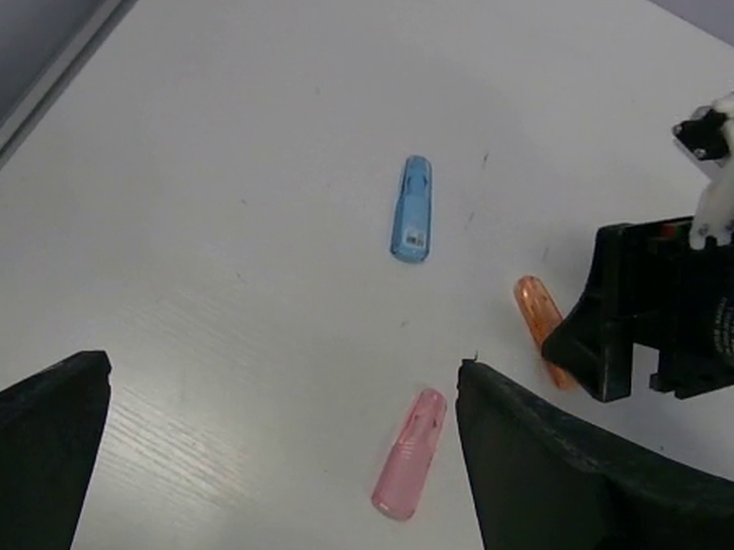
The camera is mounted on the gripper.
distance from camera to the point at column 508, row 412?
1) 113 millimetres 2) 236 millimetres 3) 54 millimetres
1)
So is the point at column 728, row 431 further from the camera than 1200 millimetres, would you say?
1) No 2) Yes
1)
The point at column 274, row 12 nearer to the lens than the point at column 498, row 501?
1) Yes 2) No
2)
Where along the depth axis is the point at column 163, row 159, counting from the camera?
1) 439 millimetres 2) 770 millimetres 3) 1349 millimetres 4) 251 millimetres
1)
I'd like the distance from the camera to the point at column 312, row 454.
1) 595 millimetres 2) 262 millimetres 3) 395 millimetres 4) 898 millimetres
3)
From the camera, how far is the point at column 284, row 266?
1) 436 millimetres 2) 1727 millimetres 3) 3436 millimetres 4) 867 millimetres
1)
